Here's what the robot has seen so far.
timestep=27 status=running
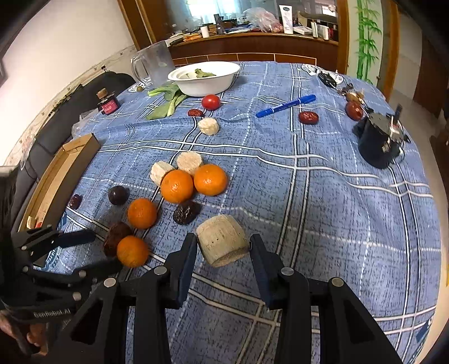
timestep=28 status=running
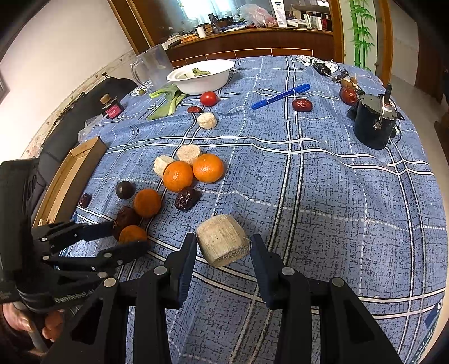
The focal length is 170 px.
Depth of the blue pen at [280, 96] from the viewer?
About 10.3 inches from the camera.
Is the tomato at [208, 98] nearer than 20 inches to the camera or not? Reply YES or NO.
YES
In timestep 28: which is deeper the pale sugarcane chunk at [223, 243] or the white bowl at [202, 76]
My answer is the white bowl.
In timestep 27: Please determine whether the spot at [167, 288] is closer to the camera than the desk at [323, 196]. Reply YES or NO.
YES
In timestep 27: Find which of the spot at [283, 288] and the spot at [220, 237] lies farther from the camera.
That would be the spot at [220, 237].
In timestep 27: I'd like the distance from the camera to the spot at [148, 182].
It's roughly 8.2 inches from the lens.
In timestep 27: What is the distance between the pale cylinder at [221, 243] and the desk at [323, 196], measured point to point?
Estimated: 4.5 inches.
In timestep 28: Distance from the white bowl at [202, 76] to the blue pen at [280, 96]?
Straight line: 5.8 inches.
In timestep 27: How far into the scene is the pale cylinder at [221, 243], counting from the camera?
The depth is 4.2 inches.
